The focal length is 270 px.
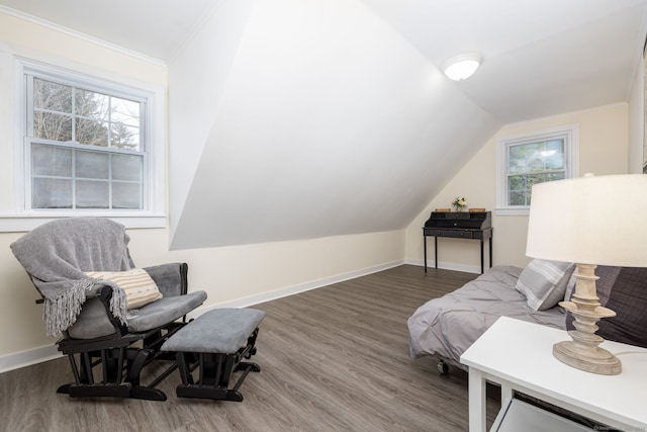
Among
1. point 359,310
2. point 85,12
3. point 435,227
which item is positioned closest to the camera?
point 85,12

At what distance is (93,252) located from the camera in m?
1.88

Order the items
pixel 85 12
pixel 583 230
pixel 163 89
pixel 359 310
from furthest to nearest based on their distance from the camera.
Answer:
pixel 359 310, pixel 163 89, pixel 85 12, pixel 583 230

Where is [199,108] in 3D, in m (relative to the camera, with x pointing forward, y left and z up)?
(2.14, 0.97, 0.84)

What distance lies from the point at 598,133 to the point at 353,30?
3.96 m

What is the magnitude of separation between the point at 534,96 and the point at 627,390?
366 cm

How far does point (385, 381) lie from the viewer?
1.74 metres

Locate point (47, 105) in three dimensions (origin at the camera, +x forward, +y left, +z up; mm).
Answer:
(2072, 2105, 839)

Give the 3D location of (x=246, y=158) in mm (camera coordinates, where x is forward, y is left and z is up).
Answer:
(2365, 672, 501)

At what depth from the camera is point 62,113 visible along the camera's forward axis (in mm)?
2131

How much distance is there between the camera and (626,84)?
3.05m

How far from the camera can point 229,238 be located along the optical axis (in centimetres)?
301

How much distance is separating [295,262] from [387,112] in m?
2.22

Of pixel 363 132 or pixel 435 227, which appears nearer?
pixel 363 132

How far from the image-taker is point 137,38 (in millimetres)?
2162

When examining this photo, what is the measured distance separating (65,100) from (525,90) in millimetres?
4537

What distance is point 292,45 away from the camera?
1.90 meters

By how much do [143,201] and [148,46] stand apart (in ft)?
4.35

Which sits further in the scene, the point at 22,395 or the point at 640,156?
the point at 640,156

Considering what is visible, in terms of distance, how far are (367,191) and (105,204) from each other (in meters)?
2.86

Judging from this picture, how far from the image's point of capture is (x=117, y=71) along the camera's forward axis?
7.54 feet

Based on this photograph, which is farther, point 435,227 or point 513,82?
point 435,227

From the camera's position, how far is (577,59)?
2.54 meters
